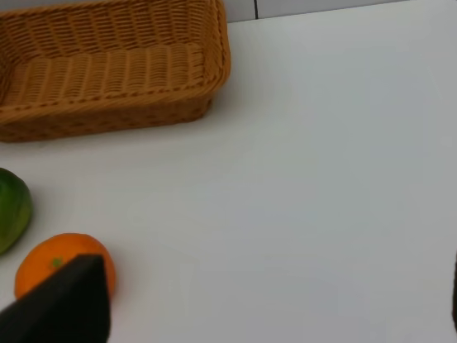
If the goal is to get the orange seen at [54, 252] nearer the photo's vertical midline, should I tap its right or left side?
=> left
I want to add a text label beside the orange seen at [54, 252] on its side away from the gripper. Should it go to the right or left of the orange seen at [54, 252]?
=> left
